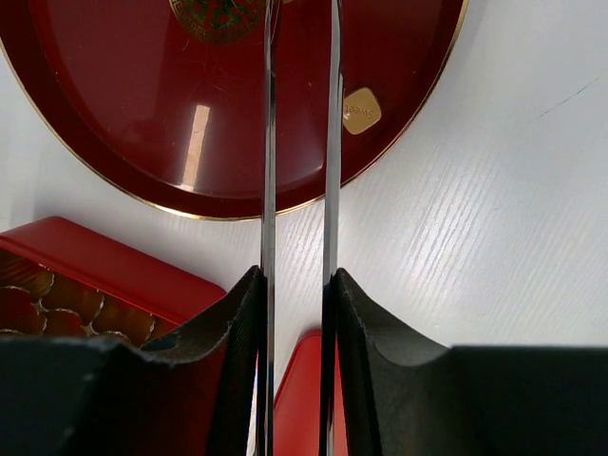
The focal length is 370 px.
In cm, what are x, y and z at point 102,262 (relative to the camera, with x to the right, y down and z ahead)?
(-15.1, 2.6, 27.5)

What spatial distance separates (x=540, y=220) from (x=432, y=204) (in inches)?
2.84

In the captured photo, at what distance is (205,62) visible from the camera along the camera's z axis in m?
0.251

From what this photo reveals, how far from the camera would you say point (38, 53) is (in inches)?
10.24

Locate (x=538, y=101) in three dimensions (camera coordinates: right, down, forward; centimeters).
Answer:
(14.5, -7.9, 23.0)

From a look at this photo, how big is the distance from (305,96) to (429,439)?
0.234 meters

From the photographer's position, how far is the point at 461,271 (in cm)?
27.0

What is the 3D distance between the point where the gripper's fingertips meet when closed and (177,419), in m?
0.100

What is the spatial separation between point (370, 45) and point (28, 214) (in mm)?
306

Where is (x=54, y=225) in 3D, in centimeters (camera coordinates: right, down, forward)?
(-20.1, -0.1, 29.4)

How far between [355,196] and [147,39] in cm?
17.9

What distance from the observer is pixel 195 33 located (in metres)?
0.246

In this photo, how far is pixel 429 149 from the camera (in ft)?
0.814

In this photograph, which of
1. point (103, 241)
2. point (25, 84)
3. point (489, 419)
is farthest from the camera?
point (103, 241)

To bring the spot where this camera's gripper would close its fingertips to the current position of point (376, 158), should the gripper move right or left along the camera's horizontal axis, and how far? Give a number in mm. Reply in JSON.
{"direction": "right", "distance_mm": 47}

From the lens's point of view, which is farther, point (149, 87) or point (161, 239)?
point (161, 239)

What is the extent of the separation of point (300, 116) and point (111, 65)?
14.0cm

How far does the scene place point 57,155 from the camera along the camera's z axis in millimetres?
292

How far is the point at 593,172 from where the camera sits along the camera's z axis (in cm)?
23.7

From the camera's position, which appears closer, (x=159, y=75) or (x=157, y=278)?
(x=159, y=75)

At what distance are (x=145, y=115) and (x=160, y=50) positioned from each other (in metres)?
0.046

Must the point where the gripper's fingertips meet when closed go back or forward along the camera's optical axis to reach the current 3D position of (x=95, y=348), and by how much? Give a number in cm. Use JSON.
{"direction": "back", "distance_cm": 11.5}

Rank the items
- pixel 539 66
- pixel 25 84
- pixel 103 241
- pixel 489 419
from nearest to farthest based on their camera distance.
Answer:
pixel 489 419 < pixel 539 66 < pixel 25 84 < pixel 103 241

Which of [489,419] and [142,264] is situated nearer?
[489,419]

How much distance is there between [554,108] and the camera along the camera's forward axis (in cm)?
23.0

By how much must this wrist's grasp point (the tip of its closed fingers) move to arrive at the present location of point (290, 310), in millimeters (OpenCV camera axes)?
(-10, 49, 152)

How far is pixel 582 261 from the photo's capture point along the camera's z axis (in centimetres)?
25.4
